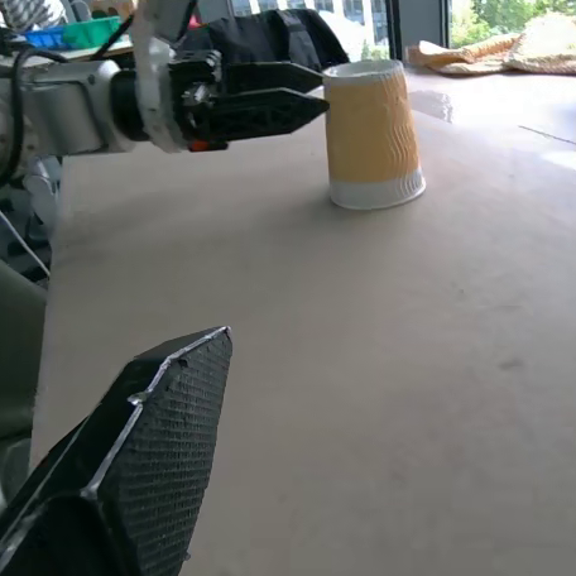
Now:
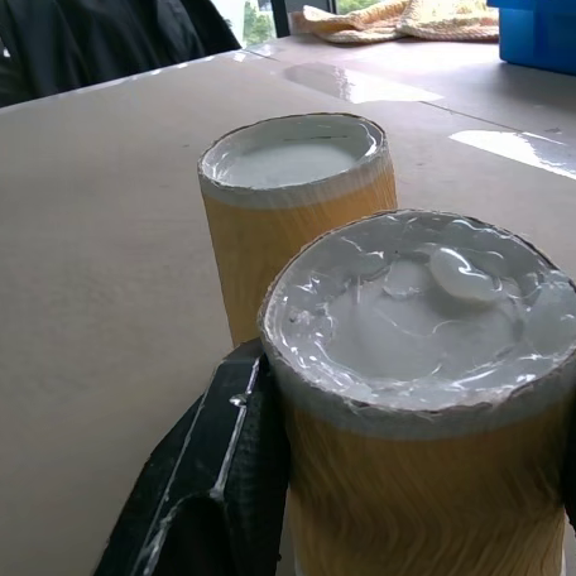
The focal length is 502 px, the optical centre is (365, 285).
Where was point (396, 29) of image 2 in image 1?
[503, 63]
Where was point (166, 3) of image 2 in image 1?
[297, 37]
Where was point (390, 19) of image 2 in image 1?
[499, 54]
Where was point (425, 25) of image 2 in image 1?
[531, 60]
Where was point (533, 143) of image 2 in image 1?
out of view
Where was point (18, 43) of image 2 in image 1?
hidden
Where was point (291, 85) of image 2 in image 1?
hidden
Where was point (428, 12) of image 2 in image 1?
[535, 47]
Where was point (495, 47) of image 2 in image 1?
out of view
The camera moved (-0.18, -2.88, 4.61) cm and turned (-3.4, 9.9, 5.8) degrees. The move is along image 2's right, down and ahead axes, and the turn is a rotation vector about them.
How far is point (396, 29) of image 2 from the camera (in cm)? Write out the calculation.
Same point in image 1: (503, 63)
Lens distortion: small
With the camera's turn undone = (503, 63) rotated by (3.4, -9.9, -5.8) degrees = (391, 25)
Shift in x = 391 − 396 = -5 px, too small to triangulate
Depth by eye ≈ 58.7 cm
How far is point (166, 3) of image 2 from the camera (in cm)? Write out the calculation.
Same point in image 1: (297, 37)
Lens distortion: small
With the camera's turn undone = (297, 37) rotated by (3.4, -9.9, -5.8) degrees = (173, 0)
Shift in x = 173 − 166 = 7 px, too small to triangulate
Depth by eye ≈ 80.1 cm
